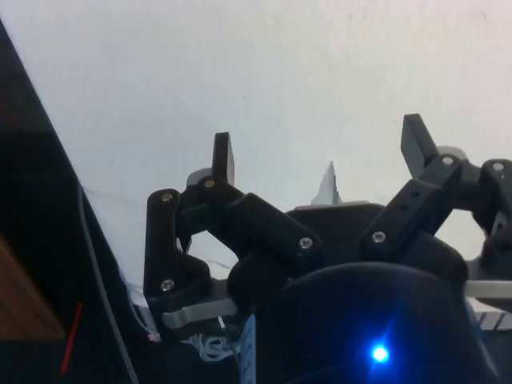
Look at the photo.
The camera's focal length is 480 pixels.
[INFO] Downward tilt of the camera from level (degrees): 44
